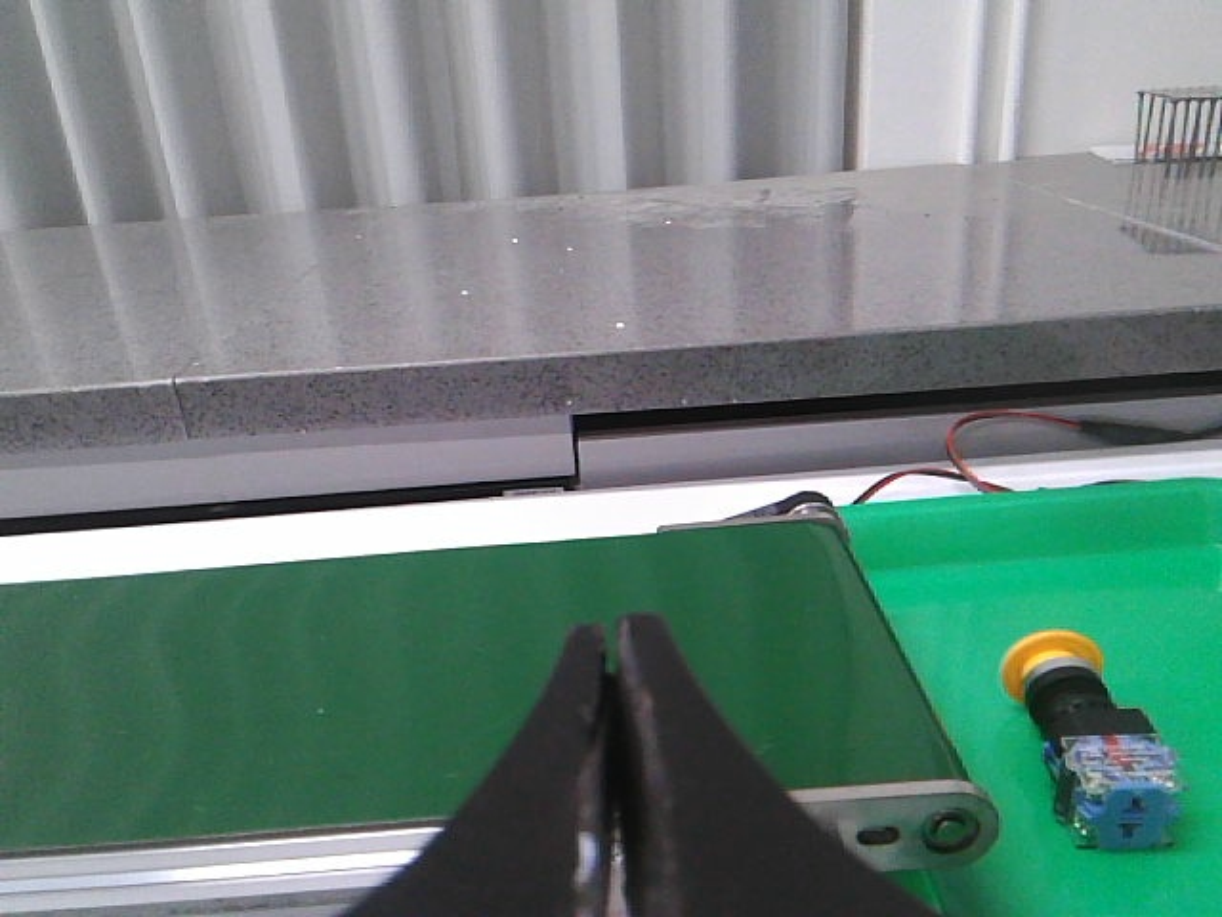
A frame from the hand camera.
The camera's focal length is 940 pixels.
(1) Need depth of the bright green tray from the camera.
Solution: Approximately 48.0 centimeters.
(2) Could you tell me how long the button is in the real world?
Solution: Approximately 7.9 centimeters.
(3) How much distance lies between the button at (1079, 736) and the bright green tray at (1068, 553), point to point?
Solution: Approximately 17.7 centimeters.
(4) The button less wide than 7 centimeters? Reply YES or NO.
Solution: YES.
